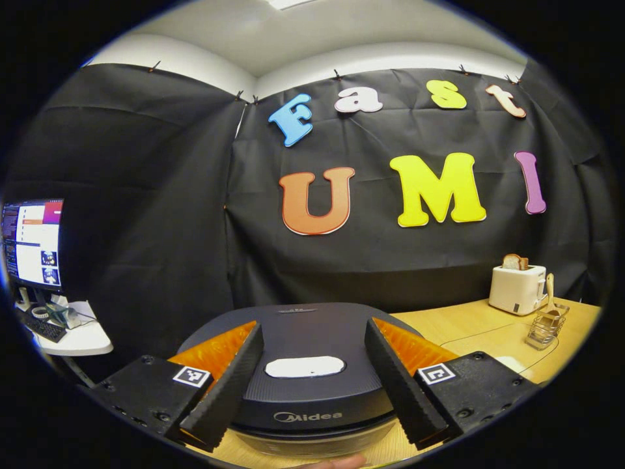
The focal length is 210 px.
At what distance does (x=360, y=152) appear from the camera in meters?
0.677

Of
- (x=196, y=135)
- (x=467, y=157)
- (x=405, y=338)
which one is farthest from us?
(x=196, y=135)

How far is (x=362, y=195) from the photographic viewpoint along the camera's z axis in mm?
660

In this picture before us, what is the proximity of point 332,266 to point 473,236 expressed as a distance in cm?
49.2

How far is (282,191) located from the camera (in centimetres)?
77.2

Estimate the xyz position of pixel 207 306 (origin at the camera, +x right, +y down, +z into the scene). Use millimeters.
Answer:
(-441, 341, 743)

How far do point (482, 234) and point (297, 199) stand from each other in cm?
66.1

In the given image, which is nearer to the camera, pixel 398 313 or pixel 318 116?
pixel 398 313

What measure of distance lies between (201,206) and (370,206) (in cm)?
65.9

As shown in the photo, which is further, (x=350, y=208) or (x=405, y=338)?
(x=350, y=208)

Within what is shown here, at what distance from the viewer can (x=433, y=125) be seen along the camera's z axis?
57.7 cm

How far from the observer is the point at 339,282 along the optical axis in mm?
673

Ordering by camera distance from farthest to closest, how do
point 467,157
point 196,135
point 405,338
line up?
point 196,135 > point 467,157 > point 405,338

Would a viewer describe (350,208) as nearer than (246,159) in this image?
Yes

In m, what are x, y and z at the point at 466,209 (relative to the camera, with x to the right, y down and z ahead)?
(0.495, -0.093, 0.532)

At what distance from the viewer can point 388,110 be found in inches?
25.37

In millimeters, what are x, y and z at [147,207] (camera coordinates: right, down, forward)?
(-611, -115, 585)

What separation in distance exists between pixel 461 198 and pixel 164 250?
3.481ft

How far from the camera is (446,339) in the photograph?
0.341m

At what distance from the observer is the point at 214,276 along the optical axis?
79.1 cm

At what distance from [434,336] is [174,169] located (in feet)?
3.472

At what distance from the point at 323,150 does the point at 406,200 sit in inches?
14.64

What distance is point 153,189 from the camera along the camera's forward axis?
0.600 meters
